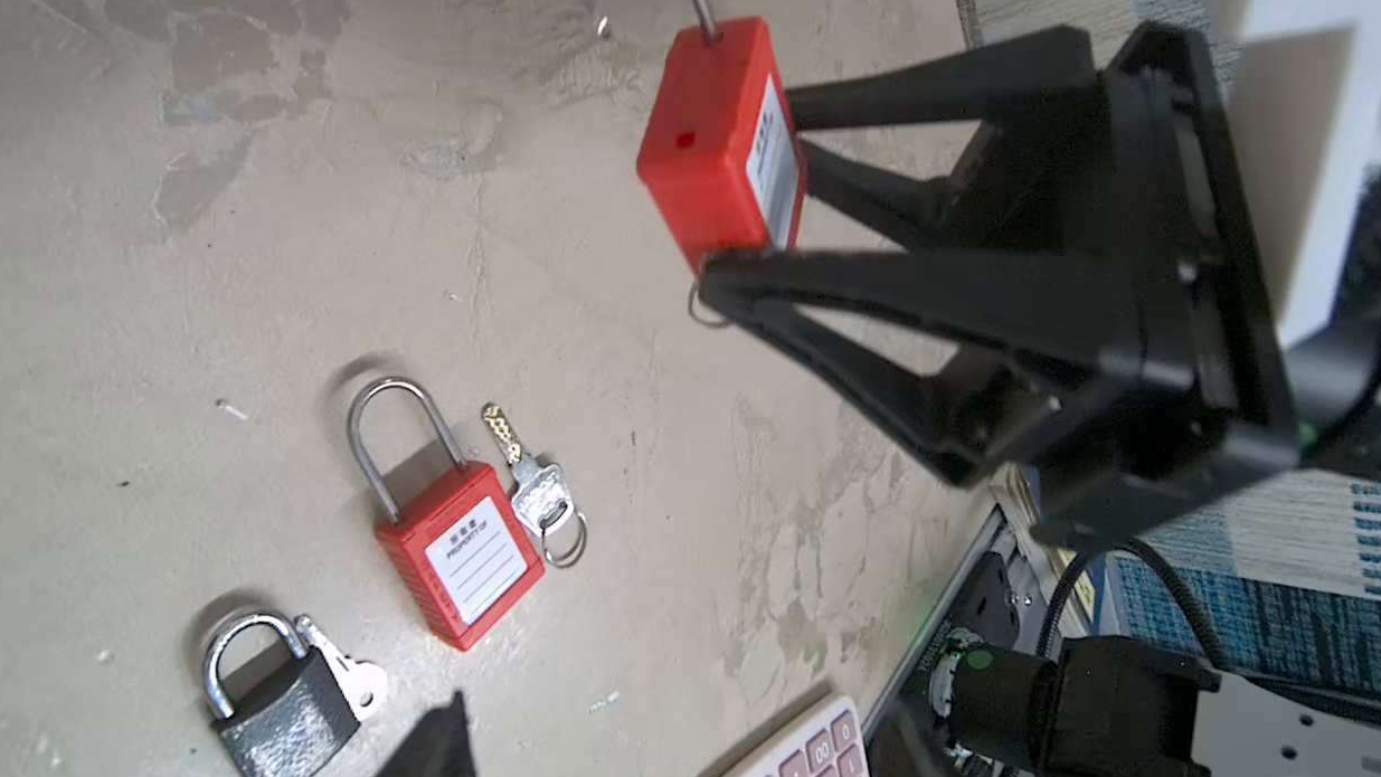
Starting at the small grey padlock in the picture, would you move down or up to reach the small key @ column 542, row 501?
Up.

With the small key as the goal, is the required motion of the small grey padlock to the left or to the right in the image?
Right.

